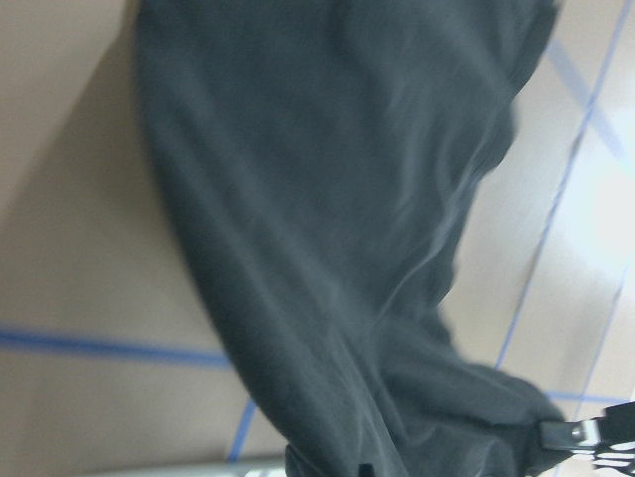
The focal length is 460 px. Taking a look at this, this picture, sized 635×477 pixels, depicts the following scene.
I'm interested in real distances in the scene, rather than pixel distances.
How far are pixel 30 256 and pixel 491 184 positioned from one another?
1.473 feet

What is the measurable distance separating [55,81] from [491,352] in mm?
568

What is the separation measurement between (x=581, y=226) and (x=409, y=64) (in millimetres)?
491

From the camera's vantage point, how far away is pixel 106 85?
250mm

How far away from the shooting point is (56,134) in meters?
0.240

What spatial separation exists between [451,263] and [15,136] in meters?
0.397

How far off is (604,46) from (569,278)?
33.8cm

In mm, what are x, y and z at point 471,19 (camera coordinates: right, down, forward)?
(136, -194, 411)

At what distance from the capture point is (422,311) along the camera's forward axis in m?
0.458

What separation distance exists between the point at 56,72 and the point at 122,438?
226 millimetres

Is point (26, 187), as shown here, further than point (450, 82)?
No

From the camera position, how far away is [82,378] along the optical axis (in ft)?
0.907

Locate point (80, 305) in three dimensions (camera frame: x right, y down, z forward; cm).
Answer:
(-13.7, 3.9, 26.7)

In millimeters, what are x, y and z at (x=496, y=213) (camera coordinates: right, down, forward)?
(209, -30, 540)

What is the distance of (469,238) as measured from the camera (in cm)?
51.4

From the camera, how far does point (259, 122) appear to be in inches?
12.10

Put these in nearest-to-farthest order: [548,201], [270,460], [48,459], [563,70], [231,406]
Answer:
[48,459]
[231,406]
[270,460]
[563,70]
[548,201]

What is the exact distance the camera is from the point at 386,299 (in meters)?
0.414

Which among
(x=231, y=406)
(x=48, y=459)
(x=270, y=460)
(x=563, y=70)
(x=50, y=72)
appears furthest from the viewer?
(x=563, y=70)

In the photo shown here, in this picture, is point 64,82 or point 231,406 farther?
point 231,406

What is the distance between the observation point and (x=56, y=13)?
0.229m

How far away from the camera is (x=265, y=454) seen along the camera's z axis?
38.8cm

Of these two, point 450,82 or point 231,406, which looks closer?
point 231,406
